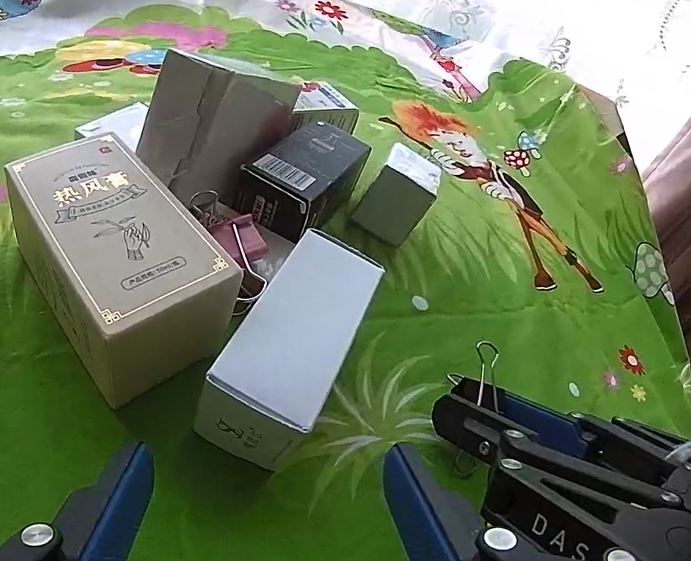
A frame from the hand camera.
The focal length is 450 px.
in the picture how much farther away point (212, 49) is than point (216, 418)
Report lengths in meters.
0.254 metres
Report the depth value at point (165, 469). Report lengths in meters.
0.138 metres
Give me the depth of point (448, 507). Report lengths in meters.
0.085 metres
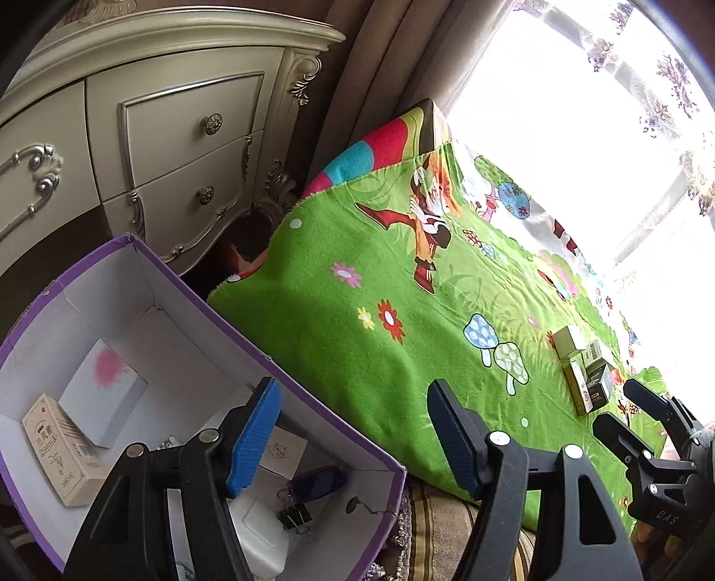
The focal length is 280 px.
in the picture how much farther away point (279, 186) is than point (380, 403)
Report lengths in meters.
0.305 metres
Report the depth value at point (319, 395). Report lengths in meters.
0.175 metres
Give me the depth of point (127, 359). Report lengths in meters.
0.220 metres
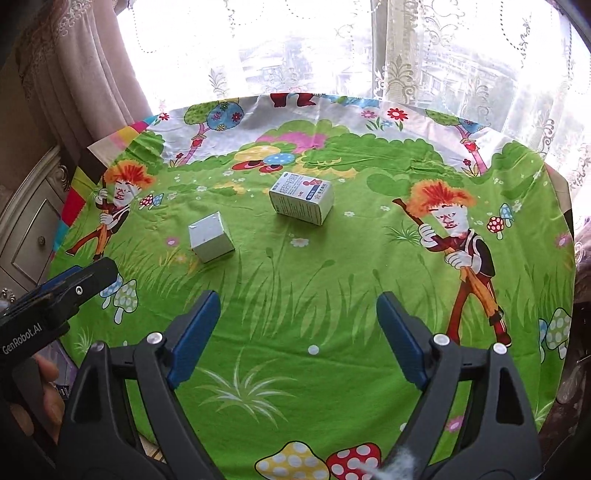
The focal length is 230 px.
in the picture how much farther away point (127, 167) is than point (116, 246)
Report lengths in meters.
0.086 metres
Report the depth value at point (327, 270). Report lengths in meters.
0.244 metres
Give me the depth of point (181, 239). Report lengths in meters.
0.294 metres
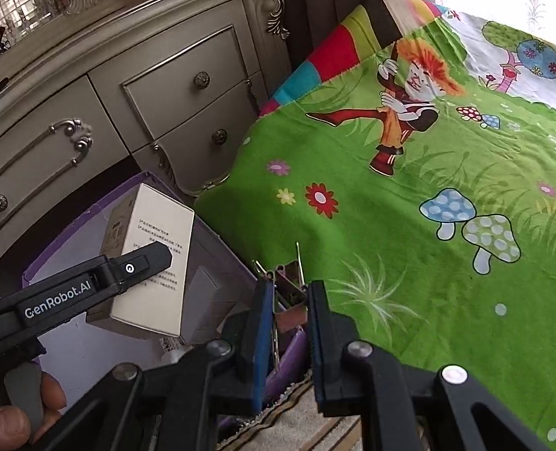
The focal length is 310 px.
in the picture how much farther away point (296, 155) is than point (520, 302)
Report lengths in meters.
0.112 metres
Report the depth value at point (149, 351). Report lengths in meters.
0.337 metres
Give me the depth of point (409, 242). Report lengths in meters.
0.238 metres
